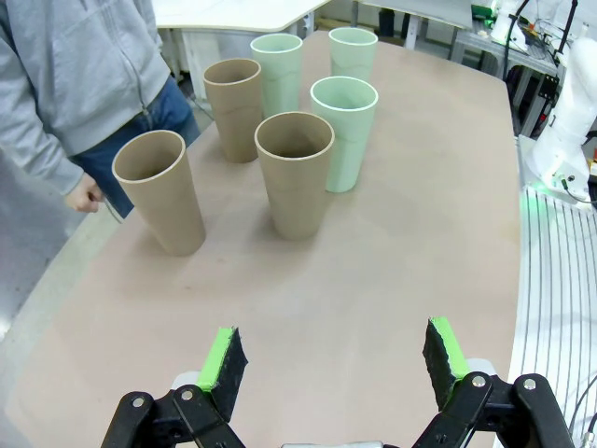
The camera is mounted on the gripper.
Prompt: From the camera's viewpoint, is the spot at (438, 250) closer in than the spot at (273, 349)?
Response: no

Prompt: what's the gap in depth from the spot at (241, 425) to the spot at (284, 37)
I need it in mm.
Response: around 218 mm

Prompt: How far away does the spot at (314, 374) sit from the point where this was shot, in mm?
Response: around 361 mm

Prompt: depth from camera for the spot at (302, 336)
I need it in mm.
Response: around 390 mm

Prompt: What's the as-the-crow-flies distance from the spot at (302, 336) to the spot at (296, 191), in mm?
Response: around 171 mm

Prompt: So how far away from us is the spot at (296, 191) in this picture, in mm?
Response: around 381 mm

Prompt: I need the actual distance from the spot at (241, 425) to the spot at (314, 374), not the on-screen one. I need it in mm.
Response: around 102 mm

